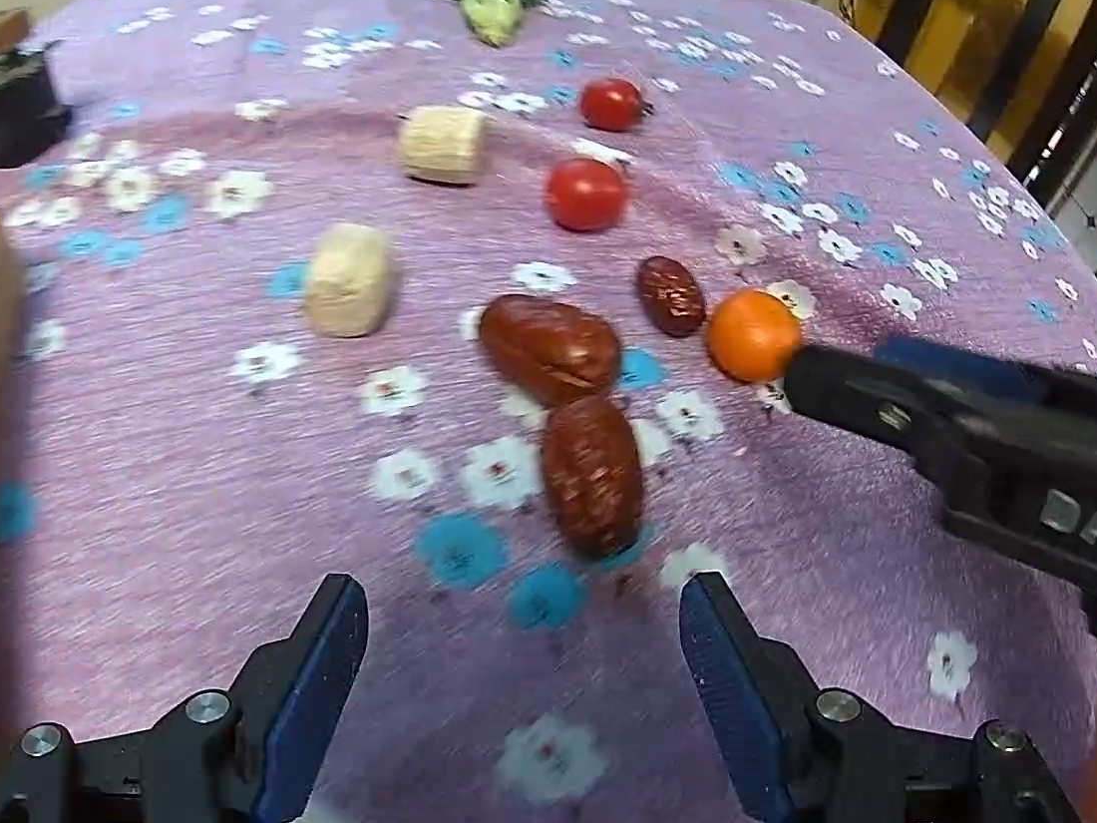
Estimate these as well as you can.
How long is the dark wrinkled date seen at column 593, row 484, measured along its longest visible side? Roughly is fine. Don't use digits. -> Four centimetres.
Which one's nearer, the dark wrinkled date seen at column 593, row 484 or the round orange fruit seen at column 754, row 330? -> The dark wrinkled date.
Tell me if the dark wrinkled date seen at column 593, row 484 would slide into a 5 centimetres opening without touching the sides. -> Yes.
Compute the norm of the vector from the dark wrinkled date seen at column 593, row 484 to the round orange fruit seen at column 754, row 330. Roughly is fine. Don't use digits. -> Eight centimetres.
